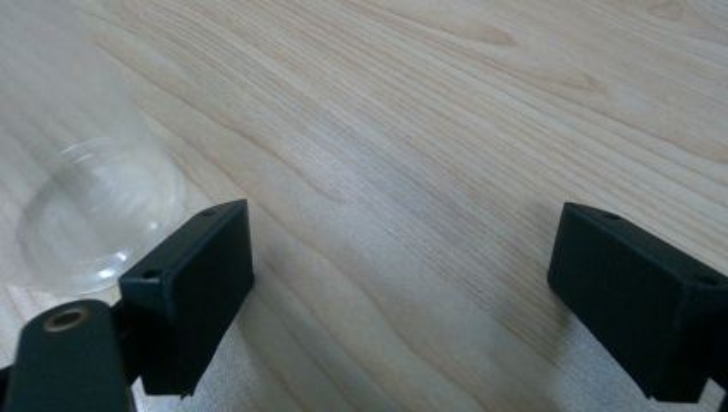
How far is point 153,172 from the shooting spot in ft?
0.384

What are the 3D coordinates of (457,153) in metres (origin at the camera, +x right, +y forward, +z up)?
(0.030, 0.119, 0.017)

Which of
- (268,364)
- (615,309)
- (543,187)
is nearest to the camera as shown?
(615,309)

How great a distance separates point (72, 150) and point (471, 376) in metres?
0.139

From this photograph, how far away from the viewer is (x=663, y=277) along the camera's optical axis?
61 millimetres

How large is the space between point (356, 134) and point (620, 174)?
0.084 metres

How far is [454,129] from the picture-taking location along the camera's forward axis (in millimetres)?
124

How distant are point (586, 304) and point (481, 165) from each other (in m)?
0.053

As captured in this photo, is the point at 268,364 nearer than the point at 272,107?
Yes

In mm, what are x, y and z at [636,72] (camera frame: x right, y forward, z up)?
(100, 136, 49)

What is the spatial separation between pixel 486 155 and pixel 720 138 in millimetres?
78

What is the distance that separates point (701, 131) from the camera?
123 mm

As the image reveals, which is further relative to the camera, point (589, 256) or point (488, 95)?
point (488, 95)

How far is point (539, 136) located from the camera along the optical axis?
0.402 feet

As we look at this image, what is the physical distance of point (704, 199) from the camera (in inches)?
4.37

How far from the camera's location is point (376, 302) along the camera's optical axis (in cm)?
9.8

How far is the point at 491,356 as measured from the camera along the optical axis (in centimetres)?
9.1
